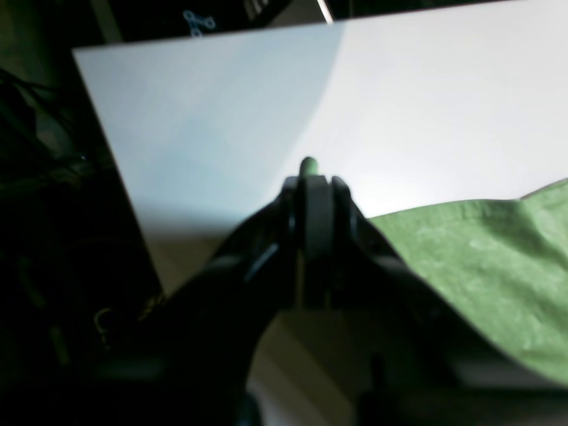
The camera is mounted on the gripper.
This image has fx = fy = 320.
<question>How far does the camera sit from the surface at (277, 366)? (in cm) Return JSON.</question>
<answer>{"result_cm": 19.0}</answer>
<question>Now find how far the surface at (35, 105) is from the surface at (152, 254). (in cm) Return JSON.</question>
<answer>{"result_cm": 100.9}</answer>
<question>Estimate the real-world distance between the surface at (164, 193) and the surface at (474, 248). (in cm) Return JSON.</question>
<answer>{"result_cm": 23.9}</answer>
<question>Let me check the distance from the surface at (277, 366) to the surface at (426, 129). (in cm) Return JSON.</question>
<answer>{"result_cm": 23.4}</answer>
